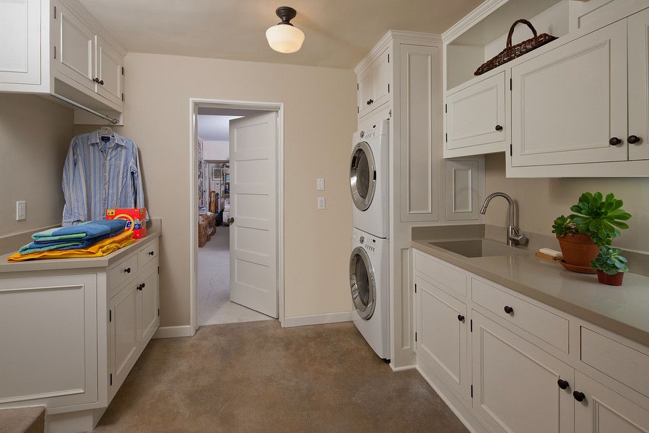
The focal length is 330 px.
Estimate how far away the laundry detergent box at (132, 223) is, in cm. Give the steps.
Edge pixels: (105, 218), (146, 218)
True size ≈ 29.4 cm
Size in the image = 146 − 105 = 41 px
Depth = focal length × true size / size in the image = 330 × 29.4 / 41 = 236.6 cm
